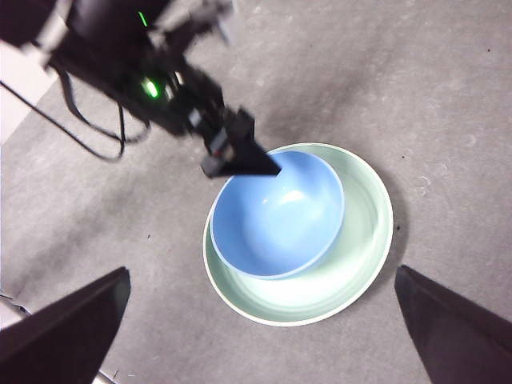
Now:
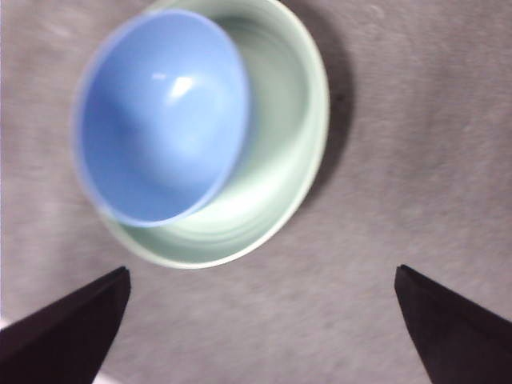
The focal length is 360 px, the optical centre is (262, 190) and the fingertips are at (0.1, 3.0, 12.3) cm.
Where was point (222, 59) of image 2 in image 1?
[328, 188]
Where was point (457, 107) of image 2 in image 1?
[480, 248]
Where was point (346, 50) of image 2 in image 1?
[404, 199]
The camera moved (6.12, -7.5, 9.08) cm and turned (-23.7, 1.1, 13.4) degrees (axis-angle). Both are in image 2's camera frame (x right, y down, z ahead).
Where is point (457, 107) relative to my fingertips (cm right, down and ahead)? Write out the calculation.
Match in image 1: (480, 248)
Lens distortion: small
With the camera's turn undone = (480, 248) rotated by (23.7, -1.1, -13.4) degrees = (471, 44)
Disparity in y = 44 − 107 = -63 px
Pixels from centre = 44 − 190 = -146 px
Depth = (focal length × move down − pixels from centre × move ahead) / disparity = (360 × (-7.5) − (-146) × 9.08) / (-63) = (-2700 − (-1325.68)) / (-63) = -1374.32 / (-63) = 21.8 cm
Right of the camera ≈ 11.7 cm
Down from the camera ≈ -5.0 cm
Offset = (right, down, depth) − fingertips = (11.7, -5.0, 21.8) − (0.1, 3.0, 12.3) = (11.6, -8.0, 9.5) cm
Would closing now pinch that exact spot? no
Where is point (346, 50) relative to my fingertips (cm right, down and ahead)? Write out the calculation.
Match in image 1: (404, 199)
Lens distortion: small
With the camera's turn undone = (404, 199) rotated by (23.7, -1.1, -13.4) degrees = (389, 7)
Disparity in x = 389 − 346 = 43 px
Pixels from centre = 389 − 262 = 127 px
Depth = (focal length × move right − pixels from centre × move ahead) / disparity = (360 × 6.12 − 127 × 9.08) / 43 = (2203.2 − 1153.16) / 43 = 1050.04 / 43 = 24.4 cm
Right of the camera = (x − centre x) × depth / focal length = (346 − 262) × 24.4 / 360 = 5.7 cm
Down from the camera = (y − centre y) × depth / focal length = (50 − 190) × 24.4 / 360 = -9.5 cm
Offset = (right, down, depth) − fingertips = (5.7, -9.5, 24.4) − (0.1, 3.0, 12.3) = (5.6, -12.5, 12.1) cm
Would closing now pinch that exact spot? no
